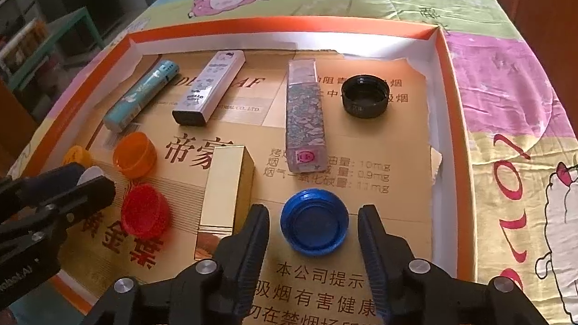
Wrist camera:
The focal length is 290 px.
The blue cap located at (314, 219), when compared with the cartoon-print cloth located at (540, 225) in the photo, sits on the left.
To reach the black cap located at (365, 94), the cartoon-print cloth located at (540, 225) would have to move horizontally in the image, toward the left.
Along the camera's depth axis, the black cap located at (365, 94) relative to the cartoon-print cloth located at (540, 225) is farther.
